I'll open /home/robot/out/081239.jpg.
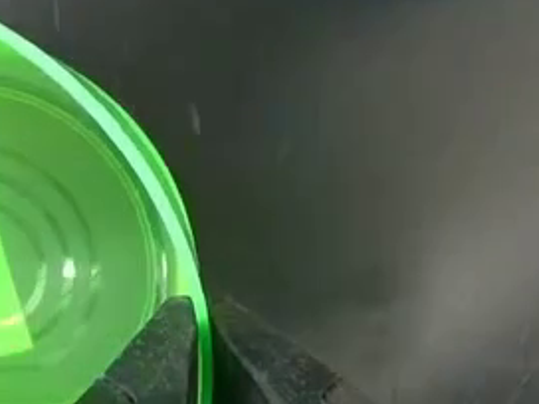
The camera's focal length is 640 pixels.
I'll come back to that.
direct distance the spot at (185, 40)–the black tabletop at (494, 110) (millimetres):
104
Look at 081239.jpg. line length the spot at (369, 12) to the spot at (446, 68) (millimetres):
31
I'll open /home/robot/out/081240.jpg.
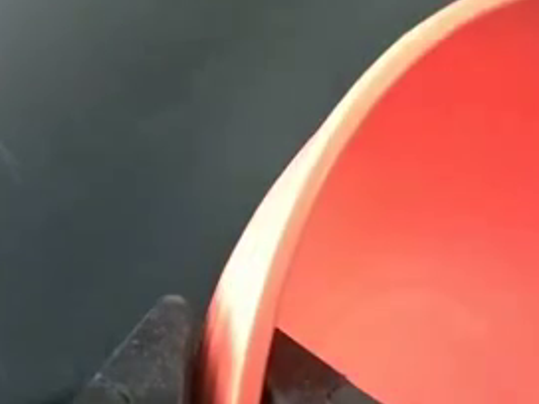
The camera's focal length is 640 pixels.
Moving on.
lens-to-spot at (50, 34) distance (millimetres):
381
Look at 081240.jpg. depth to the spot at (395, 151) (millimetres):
133
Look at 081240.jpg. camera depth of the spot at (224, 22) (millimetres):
384
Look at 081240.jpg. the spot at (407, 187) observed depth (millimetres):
139
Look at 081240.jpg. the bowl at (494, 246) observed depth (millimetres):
156
